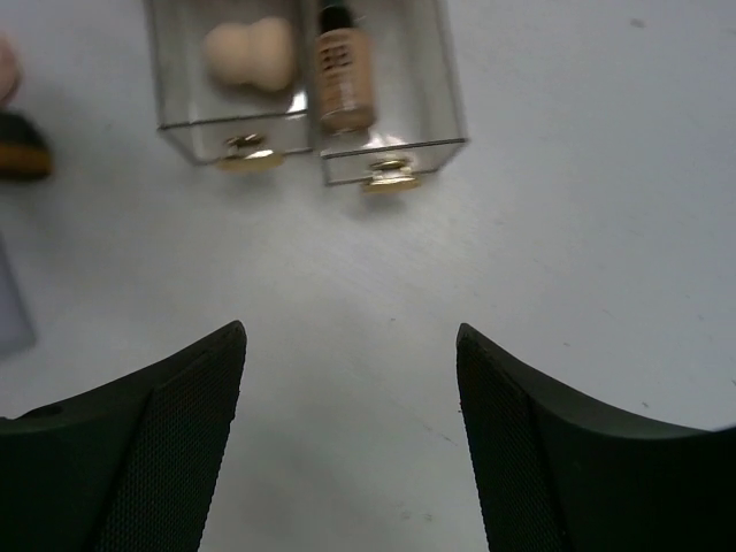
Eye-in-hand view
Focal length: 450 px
- Looking at this photo directly, which side of the picture is the sponge on, right or left?
- Left
- With the picture turned half a revolution, where would the gripper lie relative to the sponge, right or left?
- Left
